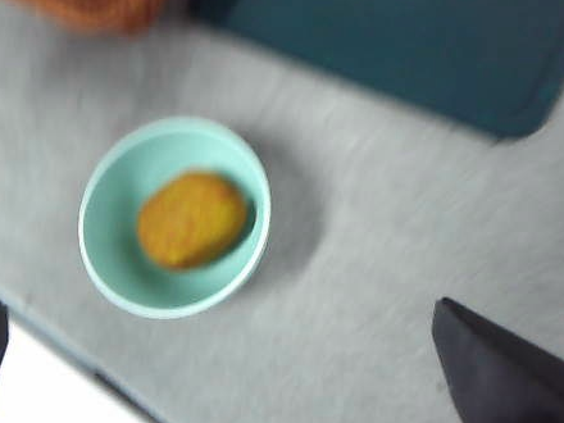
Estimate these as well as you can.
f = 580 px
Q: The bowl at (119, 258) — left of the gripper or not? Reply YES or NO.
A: YES.
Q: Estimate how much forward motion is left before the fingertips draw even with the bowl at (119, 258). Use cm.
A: 22.6
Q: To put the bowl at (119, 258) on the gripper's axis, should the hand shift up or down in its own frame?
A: down
